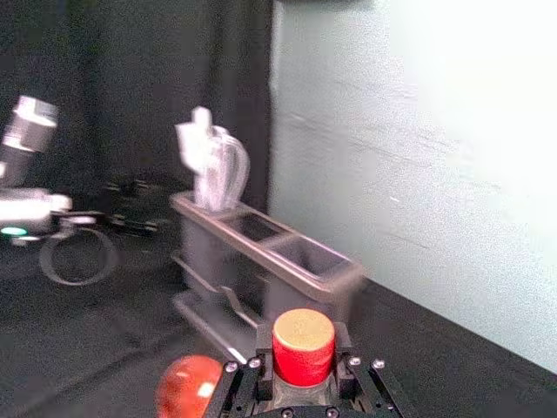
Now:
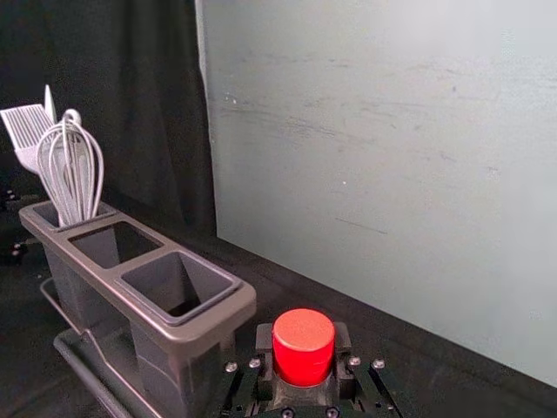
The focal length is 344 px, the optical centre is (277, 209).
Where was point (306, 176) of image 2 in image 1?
[359, 190]
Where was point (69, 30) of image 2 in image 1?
[170, 50]
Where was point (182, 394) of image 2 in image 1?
hidden
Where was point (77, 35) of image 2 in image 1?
[176, 54]
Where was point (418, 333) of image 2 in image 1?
[459, 329]
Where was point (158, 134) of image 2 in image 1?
hidden
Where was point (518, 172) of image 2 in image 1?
out of view
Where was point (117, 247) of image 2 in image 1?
[245, 231]
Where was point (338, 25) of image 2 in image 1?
[403, 62]
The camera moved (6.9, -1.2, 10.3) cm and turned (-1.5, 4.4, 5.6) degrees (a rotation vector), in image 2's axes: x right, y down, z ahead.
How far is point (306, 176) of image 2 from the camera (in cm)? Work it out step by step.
Match in image 1: (359, 190)
Lens distortion: small
Without the rotation = (359, 190) rotated by (1.5, -4.4, -5.6) degrees = (329, 175)
Shift in x = 329 - 306 = 23 px
Pixels from centre = 329 - 277 = 52 px
Depth = (focal length · move right - pixels from centre · move ahead) / shift = (344 · 6.9 - 52 · 10.3) / 23 = (2373.6 - 535.6) / 23 = 1838 / 23 = 79.9 cm
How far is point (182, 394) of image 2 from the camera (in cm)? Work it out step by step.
Match in image 1: hidden, so can't triangulate
Estimated depth ≈ 19.7 cm
